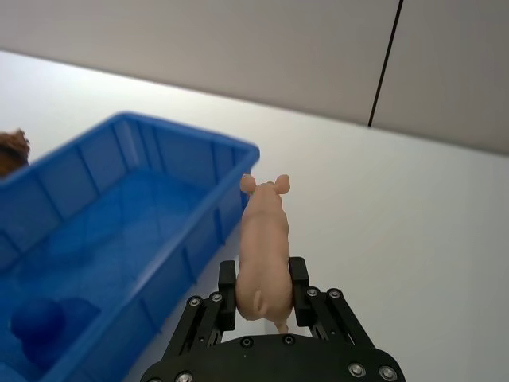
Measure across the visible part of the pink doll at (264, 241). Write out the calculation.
Physical span ≈ 7.6 cm
Edge pixels: (264, 183), (264, 318)
Span in the image = 318 − 183 = 135 px
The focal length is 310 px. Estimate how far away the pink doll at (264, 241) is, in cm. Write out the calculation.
Distance = focal length × physical span ÷ span in the image = 310 × 7.6 ÷ 135 = 17.5 cm
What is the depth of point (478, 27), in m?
0.34
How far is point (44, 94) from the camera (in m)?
0.56
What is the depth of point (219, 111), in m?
0.51
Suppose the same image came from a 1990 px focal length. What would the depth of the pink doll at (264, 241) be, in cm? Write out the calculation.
Distance = focal length × physical span ÷ span in the image = 1990 × 7.6 ÷ 135 = 112.0 cm
